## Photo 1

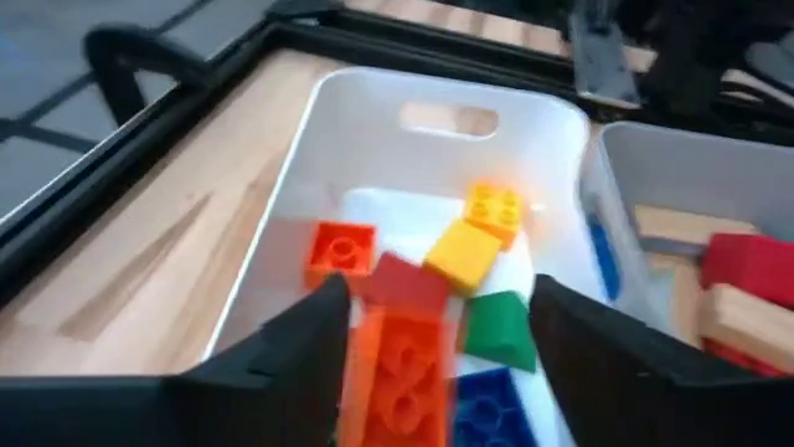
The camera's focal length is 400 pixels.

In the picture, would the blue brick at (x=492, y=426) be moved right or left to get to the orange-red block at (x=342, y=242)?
left
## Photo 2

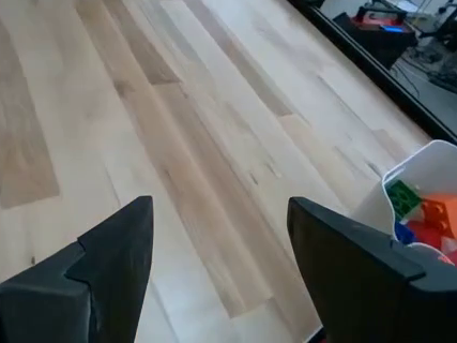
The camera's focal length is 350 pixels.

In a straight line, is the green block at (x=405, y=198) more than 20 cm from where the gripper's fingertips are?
yes
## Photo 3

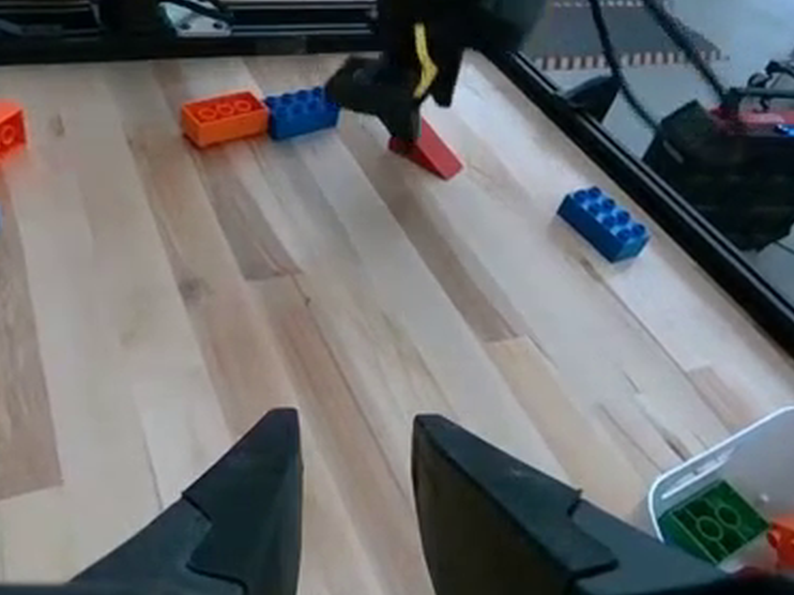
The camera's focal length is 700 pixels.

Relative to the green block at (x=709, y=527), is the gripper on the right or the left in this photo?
left
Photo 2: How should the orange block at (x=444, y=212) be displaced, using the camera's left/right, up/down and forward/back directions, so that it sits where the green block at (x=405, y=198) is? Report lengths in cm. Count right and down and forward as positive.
(-2.5, -1.1, 2.4)
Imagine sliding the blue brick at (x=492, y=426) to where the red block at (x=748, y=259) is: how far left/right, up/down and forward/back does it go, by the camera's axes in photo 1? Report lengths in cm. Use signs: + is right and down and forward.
(14.2, -5.8, 5.1)
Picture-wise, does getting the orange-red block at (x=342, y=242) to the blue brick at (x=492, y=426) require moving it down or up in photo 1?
down
